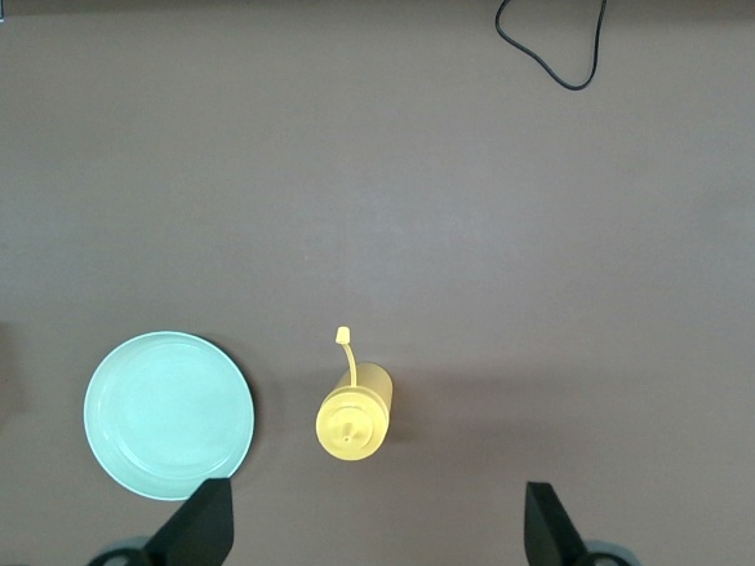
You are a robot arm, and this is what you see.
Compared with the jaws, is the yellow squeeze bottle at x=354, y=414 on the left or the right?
left
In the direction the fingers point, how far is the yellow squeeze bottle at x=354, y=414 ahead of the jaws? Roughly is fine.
about 10 in
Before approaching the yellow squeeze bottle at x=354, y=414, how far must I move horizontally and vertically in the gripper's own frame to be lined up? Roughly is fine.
2 in left, 2 in down
